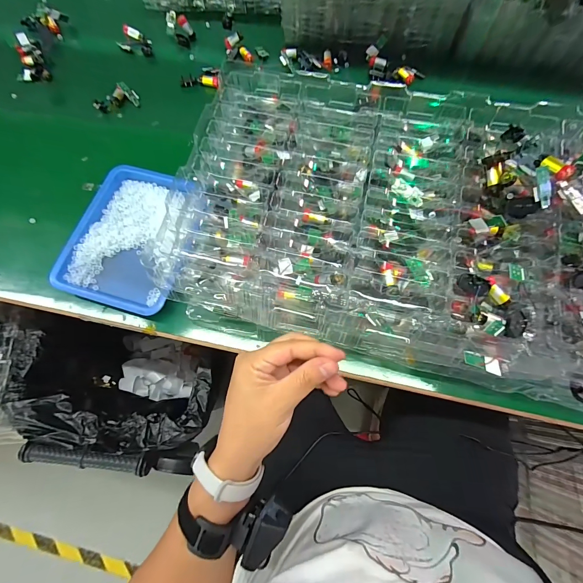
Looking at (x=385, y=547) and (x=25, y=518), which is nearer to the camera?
(x=385, y=547)

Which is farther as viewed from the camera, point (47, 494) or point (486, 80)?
point (47, 494)

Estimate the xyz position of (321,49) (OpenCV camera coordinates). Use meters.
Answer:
(0.059, -0.485, 0.625)

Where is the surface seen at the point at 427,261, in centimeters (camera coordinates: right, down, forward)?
(15.8, -3.4, 36.4)

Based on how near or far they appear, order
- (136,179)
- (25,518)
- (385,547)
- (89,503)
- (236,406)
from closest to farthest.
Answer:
(236,406) → (385,547) → (136,179) → (25,518) → (89,503)

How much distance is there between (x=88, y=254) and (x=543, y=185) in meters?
0.59

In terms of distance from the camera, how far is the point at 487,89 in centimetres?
63.3

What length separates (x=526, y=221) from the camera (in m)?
0.38

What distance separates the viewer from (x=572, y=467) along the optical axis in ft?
2.19

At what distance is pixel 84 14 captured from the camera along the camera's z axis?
0.68 metres

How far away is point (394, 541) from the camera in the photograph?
13.17 inches

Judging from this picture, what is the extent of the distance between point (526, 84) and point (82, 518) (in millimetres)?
2125

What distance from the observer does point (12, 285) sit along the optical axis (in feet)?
1.54

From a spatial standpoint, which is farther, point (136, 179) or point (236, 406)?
point (136, 179)

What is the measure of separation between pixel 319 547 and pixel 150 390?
692 millimetres

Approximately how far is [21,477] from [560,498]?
1790 mm

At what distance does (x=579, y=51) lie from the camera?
1.746ft

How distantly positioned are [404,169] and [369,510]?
43.5cm

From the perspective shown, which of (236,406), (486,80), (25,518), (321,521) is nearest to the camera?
(236,406)

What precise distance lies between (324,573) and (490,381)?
0.27 m

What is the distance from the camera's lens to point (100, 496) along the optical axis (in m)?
1.44

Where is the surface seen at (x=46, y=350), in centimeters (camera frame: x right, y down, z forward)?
(-50.9, 12.3, 64.8)

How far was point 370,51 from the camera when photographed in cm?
58.0
